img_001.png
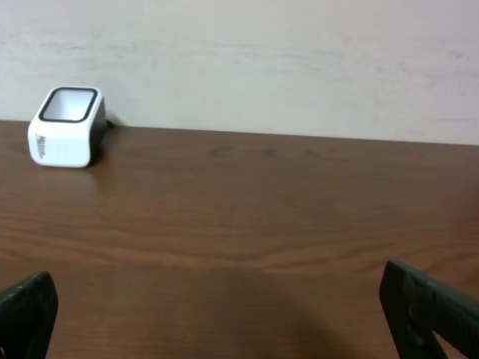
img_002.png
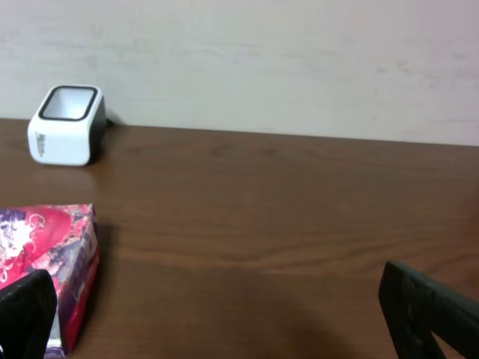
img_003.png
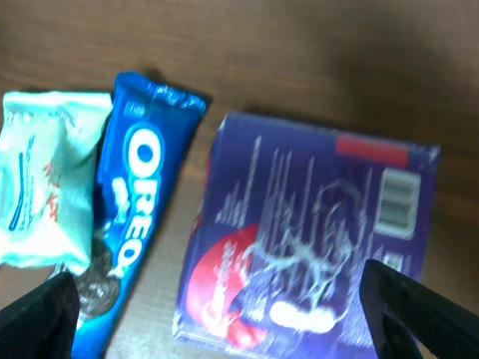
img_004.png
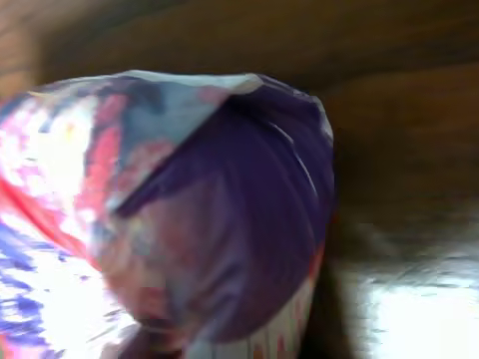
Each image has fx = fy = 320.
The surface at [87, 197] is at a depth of 6.1 centimetres.
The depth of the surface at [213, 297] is 6.0 centimetres.
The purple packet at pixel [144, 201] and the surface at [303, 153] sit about 3.4 centimetres from each other.
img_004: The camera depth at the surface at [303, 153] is 7.1 centimetres.
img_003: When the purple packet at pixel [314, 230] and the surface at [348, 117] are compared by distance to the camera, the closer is the purple packet at pixel [314, 230].
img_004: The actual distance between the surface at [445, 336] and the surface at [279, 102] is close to 7.2 centimetres.
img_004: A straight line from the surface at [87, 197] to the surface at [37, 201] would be 1.9 centimetres long.
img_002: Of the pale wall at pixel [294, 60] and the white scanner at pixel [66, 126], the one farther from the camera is the pale wall.
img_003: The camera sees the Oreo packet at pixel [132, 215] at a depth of 19.7 centimetres.
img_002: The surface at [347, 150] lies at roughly 57.9 centimetres from the camera.
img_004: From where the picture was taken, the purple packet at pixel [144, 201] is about 5.9 centimetres away.
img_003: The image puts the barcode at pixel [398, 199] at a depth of 16.9 centimetres.
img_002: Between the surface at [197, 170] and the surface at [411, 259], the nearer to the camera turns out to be the surface at [411, 259].
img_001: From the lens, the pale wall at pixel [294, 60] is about 54.9 centimetres away.
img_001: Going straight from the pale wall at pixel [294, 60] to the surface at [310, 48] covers 3.1 centimetres.
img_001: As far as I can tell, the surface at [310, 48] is 54.1 centimetres from the camera.
